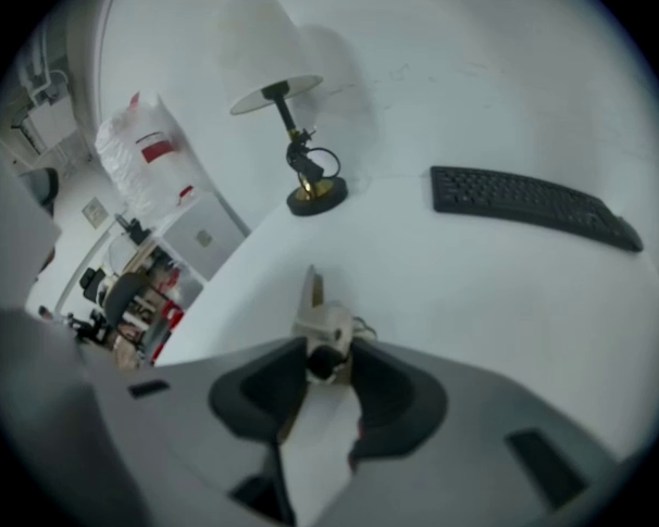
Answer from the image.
range to the spot at (199,127): 35.4cm
camera-nearest of the spot at (258,214) and the spot at (438,245): the spot at (438,245)
camera distance difference the spot at (307,267) vs the spot at (384,263): 3.0cm
